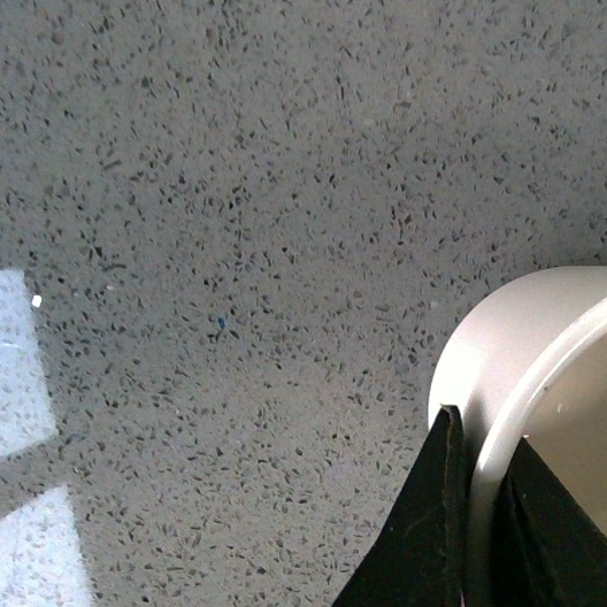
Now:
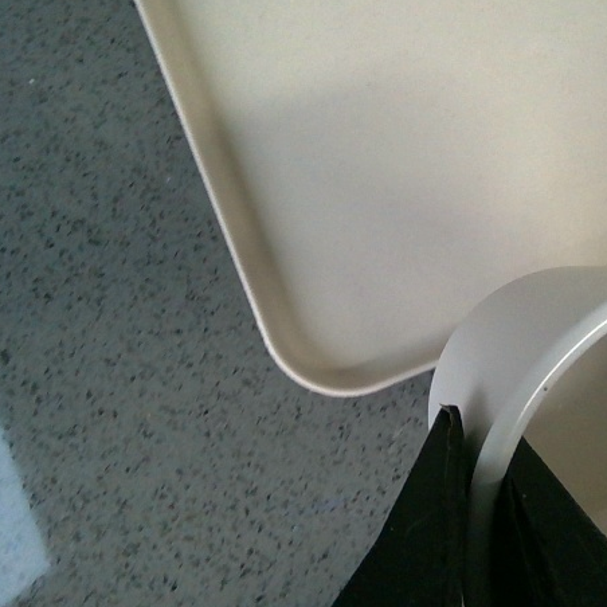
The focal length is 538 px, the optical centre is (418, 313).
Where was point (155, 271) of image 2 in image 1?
out of view
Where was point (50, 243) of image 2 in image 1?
out of view
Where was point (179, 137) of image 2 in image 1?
out of view
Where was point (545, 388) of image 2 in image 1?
moved
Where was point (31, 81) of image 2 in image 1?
out of view
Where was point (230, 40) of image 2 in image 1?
out of view
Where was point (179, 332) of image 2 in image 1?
out of view
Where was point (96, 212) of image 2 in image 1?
out of view
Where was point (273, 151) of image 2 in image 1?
out of view
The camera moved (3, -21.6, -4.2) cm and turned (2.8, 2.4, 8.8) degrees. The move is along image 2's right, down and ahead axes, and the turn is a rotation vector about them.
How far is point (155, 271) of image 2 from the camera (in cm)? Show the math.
In image 1: out of view, so can't triangulate
Estimated depth ≈ 21.7 cm
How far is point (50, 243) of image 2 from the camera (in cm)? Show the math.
In image 1: out of view, so can't triangulate
Estimated depth ≈ 21.4 cm
